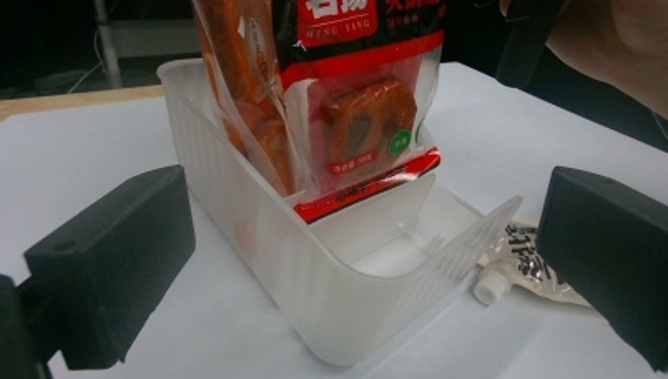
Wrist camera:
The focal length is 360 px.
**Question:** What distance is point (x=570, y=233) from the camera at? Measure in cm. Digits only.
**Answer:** 7.3

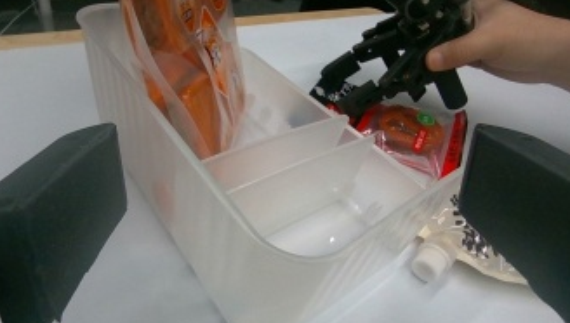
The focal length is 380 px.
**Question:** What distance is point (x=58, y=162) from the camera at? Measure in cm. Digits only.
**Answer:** 6.9

